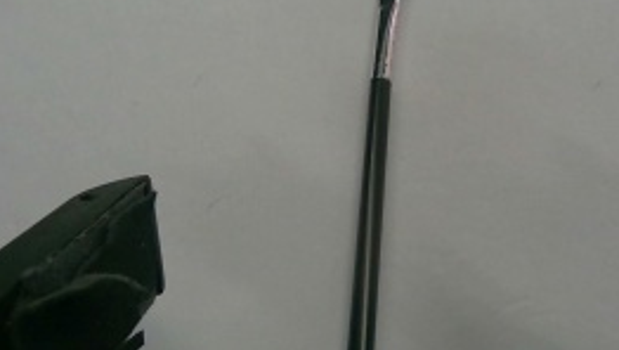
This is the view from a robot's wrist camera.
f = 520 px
From the viewpoint of this photo, the makeup brush at <372, 206> is 0.160 m away.
Along the optical axis, the spot at <38, 91> lies beyond the spot at <424, 100> by 0.031 m.
The vector from the spot at <473, 336> to the makeup brush at <372, 206> has a length of 0.048 m.
A straight line from the spot at <334, 100> to the spot at <516, 114> would be 0.062 m long.
The depth of the spot at <365, 303> is 0.149 m.
